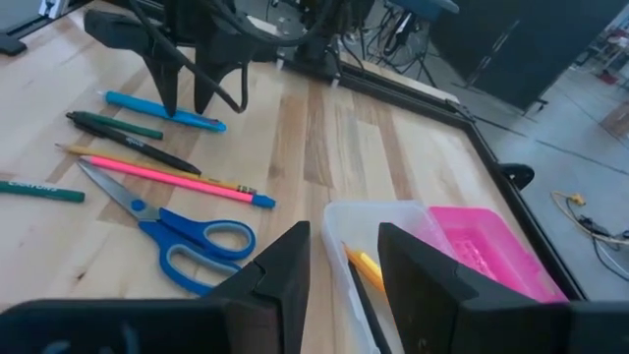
Operator: hmm, the yellow pencil @ <80, 150>... left of my hand or right?
Robot: left
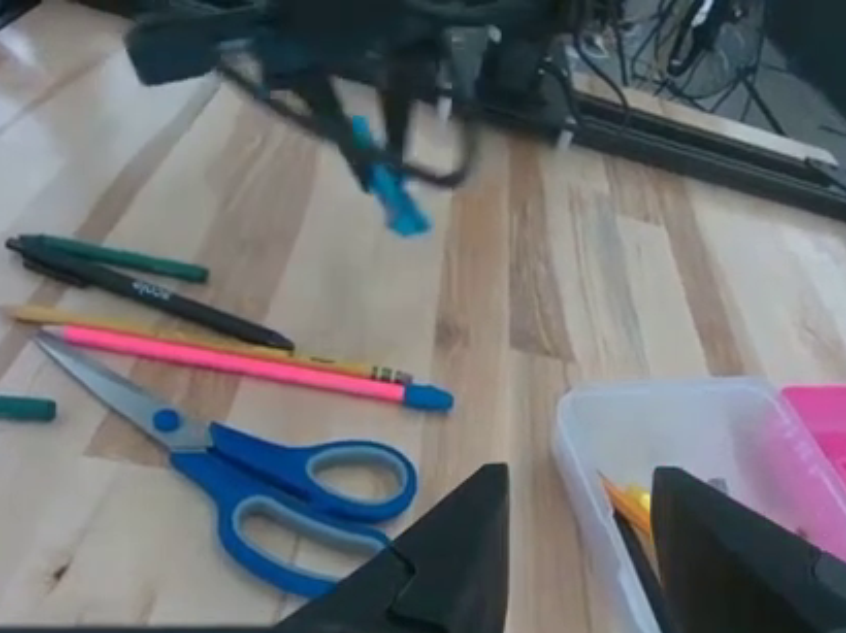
Operator: hmm, the black pen @ <48, 260>... left of my hand or right?
Robot: left
